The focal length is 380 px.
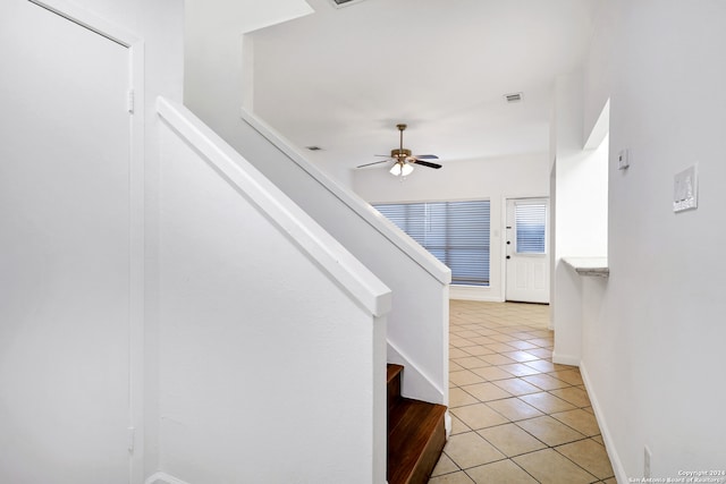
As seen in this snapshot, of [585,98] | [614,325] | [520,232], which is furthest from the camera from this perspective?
[520,232]

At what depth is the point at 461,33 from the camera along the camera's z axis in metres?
2.74

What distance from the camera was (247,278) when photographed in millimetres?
1309

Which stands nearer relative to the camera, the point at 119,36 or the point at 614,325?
the point at 119,36

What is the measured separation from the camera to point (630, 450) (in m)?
1.59

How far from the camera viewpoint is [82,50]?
50.7 inches

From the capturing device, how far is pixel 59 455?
1289mm

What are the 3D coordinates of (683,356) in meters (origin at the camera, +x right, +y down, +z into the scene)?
(0.91, 0.33, 1.07)

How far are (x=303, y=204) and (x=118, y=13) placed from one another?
1263 millimetres

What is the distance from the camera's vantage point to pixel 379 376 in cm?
115

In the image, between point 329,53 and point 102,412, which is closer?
point 102,412

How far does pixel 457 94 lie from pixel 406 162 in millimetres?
1538

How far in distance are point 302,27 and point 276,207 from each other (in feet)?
6.97

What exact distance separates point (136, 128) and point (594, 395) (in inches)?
116

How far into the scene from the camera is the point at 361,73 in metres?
3.46

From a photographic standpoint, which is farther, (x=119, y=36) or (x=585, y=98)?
(x=585, y=98)

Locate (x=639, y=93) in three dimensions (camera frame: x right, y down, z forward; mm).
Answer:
(1093, -588, 1495)

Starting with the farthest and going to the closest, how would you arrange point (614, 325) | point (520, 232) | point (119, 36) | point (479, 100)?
point (520, 232) > point (479, 100) > point (614, 325) > point (119, 36)

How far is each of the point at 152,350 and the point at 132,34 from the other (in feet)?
4.00

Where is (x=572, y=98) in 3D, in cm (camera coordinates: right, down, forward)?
(185, -127, 333)

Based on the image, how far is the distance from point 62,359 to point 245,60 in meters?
2.21

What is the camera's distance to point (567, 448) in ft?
6.66

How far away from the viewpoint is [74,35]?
4.15 ft
